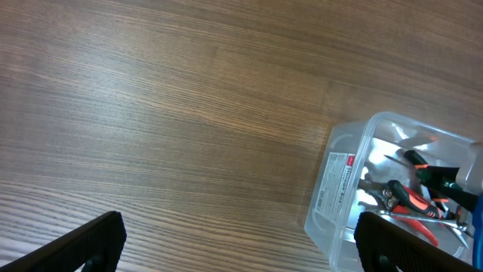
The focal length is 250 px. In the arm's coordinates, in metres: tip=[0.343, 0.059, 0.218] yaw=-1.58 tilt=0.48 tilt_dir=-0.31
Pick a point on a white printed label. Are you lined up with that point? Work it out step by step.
White printed label: at (339, 165)
Going straight down, the gripper lands at: (214, 161)
Error right in the picture ≈ 0.145 m
Error up in the picture ≈ 0.000 m
Picture right, in the arm's axes = (cos(yaw), sin(yaw)) = (cos(-1.58), sin(-1.58)) = (-0.009, -1.000)
Picture up, in the arm's axes = (-sin(yaw), cos(yaw)) = (1.000, -0.009)
Move = error right × picture right + error up × picture up = 0.145 × (-0.009, -1.000) + 0.000 × (1.000, -0.009) = (-0.001, -0.145) m
Goal = tip + move = (0.343, 0.059) + (-0.001, -0.145) = (0.342, -0.086) m
Length of the move = √((-0.001)² + (-0.145)²) = 0.145 m
Lined up (within 0.02 m)? 0.145 ≥ 0.02, so no
